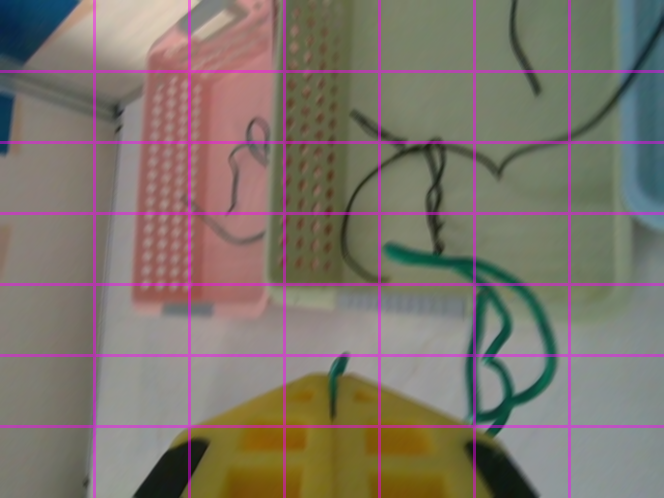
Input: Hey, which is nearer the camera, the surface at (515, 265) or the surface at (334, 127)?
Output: Looks like the surface at (515, 265).
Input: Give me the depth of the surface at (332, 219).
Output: Looks like 33.7 cm.
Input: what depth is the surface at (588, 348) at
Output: Looks like 22.9 cm.
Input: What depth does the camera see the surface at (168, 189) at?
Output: 45.0 cm from the camera.
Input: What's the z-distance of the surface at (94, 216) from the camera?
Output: Somewhere near 73.9 cm.
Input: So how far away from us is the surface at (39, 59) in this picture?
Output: About 61.6 cm.
